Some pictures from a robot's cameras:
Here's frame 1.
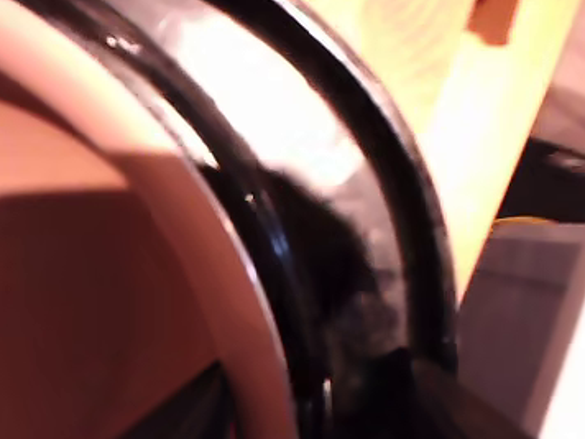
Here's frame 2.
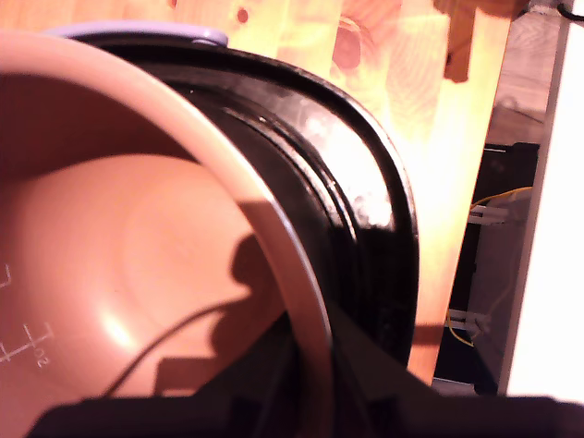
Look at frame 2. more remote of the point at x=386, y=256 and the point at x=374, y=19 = point at x=374, y=19
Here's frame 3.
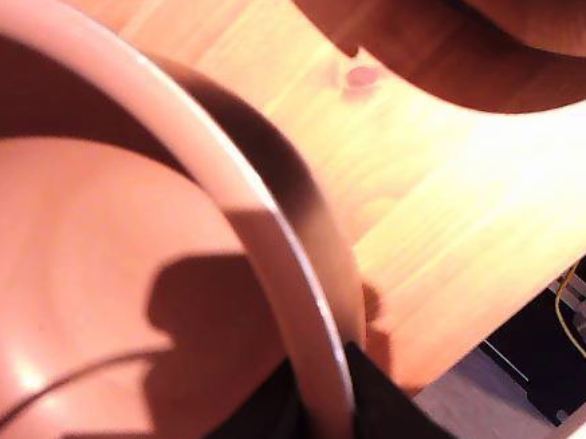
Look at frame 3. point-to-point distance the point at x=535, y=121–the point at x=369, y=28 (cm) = 10.3
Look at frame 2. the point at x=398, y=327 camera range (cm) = 18.2
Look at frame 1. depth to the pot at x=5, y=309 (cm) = 15.3
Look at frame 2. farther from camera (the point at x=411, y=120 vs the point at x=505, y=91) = point at x=505, y=91
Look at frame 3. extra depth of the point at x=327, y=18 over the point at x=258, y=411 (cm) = 23.8
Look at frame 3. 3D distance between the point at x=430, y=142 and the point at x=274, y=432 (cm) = 26.7
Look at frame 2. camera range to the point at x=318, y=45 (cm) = 37.6
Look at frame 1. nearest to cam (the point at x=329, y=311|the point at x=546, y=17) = point at x=329, y=311
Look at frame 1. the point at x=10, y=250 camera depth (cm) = 14.8
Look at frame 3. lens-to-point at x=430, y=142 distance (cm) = 33.5
